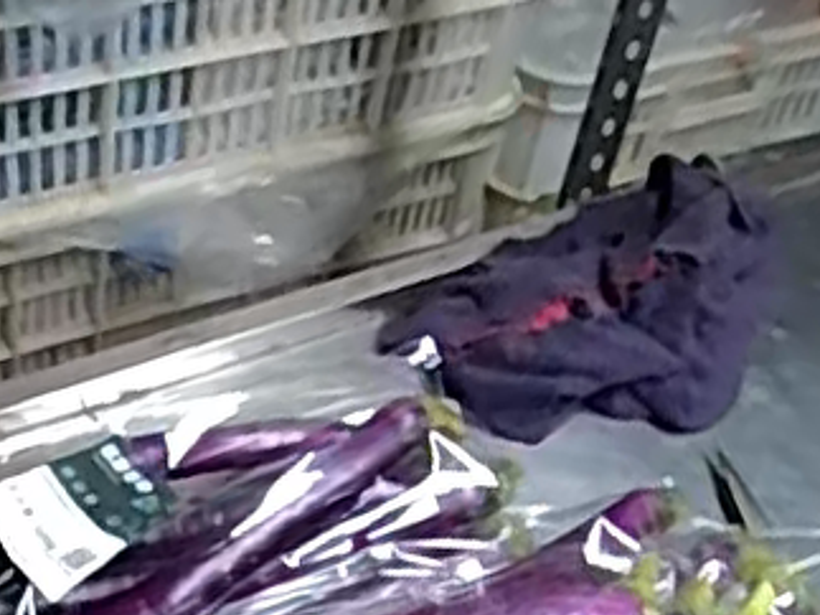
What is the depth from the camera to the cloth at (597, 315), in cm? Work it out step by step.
Edge pixels: (444, 395), (765, 213)
Real span across the view ≈ 20.6 cm
Span in pixels = √((765 − 444)² + (395 − 213)²) = 369 px
Focal length ≈ 1420 px
Distance from the camera = focal length × real span / span in pixels = 1420 × 20.6 / 369 = 79.3 cm
